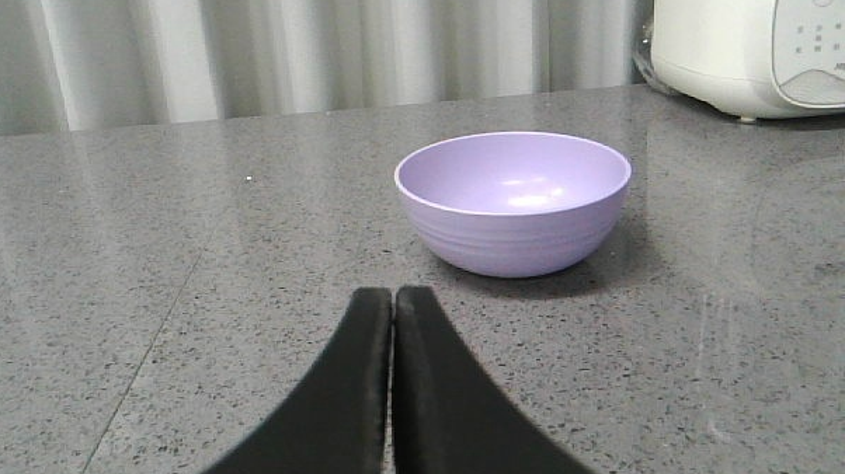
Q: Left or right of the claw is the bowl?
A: Right
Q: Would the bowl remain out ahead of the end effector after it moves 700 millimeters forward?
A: No
